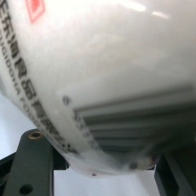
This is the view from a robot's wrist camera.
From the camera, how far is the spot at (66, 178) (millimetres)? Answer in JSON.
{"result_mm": 156}
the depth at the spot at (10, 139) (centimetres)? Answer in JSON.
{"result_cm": 18.3}
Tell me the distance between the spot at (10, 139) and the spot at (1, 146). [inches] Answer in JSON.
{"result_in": 0.4}
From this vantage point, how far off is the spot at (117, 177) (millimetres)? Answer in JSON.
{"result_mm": 154}
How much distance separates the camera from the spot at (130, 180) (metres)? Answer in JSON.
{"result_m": 0.152}
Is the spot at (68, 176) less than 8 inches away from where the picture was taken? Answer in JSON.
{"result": true}
